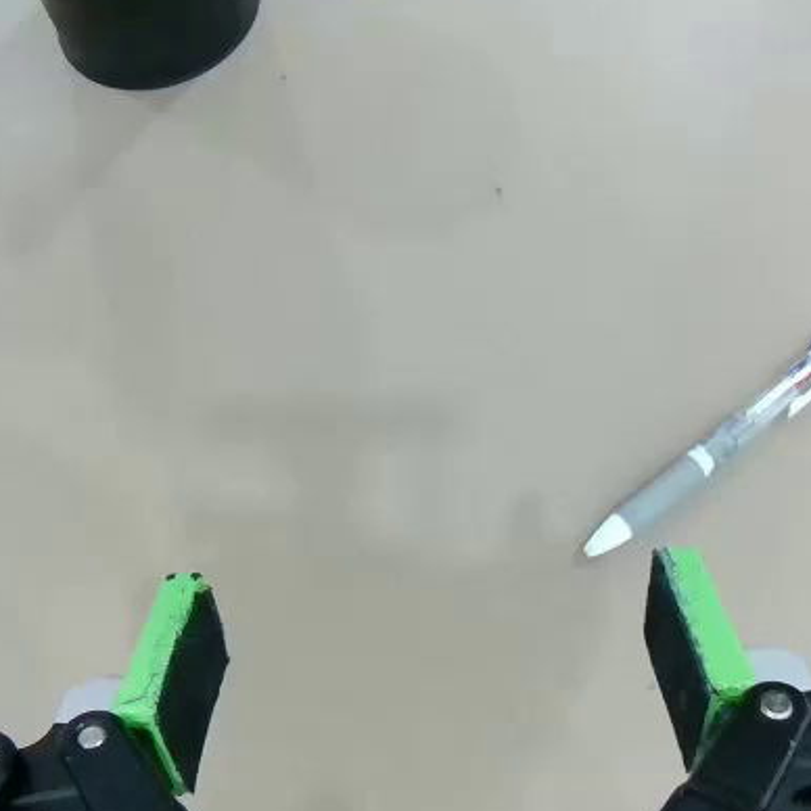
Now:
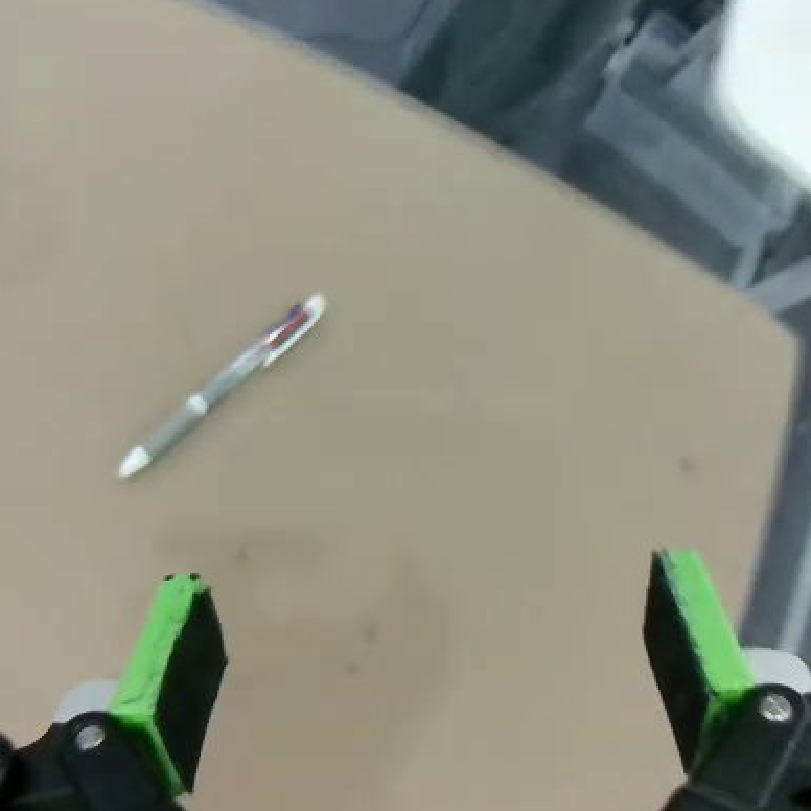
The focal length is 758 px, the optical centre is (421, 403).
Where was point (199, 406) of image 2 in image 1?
[703, 464]
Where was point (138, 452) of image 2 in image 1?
[614, 523]
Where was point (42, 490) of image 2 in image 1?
[462, 568]
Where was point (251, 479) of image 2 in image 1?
[753, 577]
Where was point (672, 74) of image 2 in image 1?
out of view
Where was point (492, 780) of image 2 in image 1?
out of view
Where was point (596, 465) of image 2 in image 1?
out of view
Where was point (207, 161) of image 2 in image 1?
[714, 99]
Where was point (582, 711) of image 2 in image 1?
out of view
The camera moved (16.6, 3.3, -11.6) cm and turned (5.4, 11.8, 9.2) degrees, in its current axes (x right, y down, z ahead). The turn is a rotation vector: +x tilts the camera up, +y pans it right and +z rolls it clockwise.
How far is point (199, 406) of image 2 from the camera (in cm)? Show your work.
Same point in image 1: (703, 464)
Lens distortion: too large to triangulate
Depth: about 38.0 cm
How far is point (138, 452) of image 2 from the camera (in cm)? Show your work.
Same point in image 1: (614, 523)
Lens distortion: too large to triangulate
Depth: about 36.4 cm
